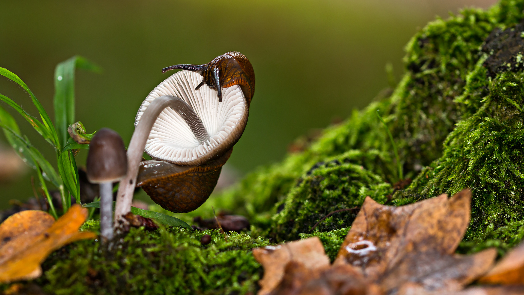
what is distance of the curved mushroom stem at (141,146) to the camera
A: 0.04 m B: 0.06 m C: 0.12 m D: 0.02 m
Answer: C
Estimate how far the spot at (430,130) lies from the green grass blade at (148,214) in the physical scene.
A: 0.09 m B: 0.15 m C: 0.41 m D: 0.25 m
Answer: B
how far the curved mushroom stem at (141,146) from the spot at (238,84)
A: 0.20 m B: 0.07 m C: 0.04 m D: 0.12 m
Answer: C
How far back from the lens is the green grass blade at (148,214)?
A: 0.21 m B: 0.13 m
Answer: B
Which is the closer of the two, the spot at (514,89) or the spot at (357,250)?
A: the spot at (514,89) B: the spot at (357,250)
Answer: B
